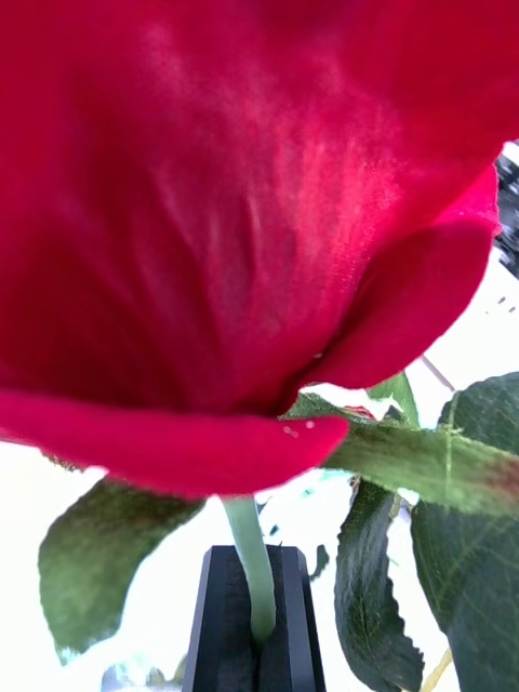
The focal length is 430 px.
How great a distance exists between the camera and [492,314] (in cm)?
82.1

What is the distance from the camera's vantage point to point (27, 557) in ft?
1.05
